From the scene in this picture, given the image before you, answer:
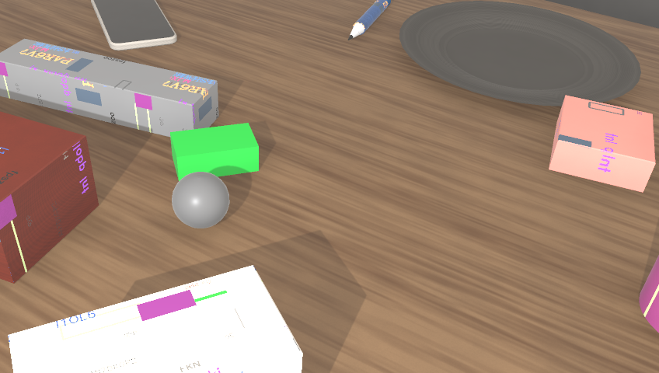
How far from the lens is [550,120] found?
24.66 inches

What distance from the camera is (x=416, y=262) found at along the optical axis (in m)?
0.460

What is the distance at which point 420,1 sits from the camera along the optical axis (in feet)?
2.776

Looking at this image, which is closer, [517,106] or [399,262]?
[399,262]

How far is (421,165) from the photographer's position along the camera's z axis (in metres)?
0.553

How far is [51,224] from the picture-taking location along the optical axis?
0.440 meters

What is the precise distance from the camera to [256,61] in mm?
687

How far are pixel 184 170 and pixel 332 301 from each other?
0.165m

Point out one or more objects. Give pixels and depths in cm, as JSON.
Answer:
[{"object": "ball", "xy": [200, 200], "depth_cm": 44.8}]

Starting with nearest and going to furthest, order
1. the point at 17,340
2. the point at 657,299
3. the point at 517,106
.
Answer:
the point at 17,340, the point at 657,299, the point at 517,106

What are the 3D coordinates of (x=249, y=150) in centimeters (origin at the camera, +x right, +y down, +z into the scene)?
(-6.3, -2.8, 51.8)

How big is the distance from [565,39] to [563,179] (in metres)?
0.278

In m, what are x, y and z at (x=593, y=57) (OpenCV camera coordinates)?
(0.287, -0.140, 0.725)

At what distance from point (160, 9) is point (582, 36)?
1.579 feet

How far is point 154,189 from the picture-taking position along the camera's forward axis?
50.5 cm

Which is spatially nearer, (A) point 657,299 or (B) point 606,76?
(A) point 657,299

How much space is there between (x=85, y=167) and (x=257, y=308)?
0.668 feet

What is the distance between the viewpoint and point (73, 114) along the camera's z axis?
0.583 metres
